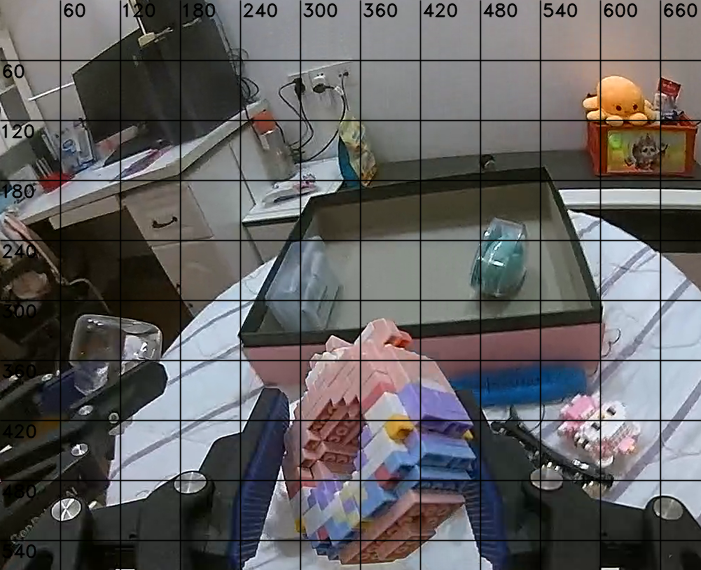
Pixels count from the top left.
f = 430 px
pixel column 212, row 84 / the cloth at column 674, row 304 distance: 138.0 centimeters
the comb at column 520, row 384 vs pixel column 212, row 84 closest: the comb at column 520, row 384
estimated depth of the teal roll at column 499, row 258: 34.2 centimeters
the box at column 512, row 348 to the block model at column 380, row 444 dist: 22.8 centimeters
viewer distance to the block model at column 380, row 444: 8.1 centimeters
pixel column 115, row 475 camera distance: 31.9 centimeters
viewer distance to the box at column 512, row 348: 28.3 centimeters
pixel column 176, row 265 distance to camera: 134.9 centimeters
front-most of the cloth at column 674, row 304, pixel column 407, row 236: the cloth at column 674, row 304
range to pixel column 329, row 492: 9.1 centimeters
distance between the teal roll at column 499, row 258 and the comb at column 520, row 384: 11.1 centimeters
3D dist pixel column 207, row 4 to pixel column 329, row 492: 163.6 centimeters
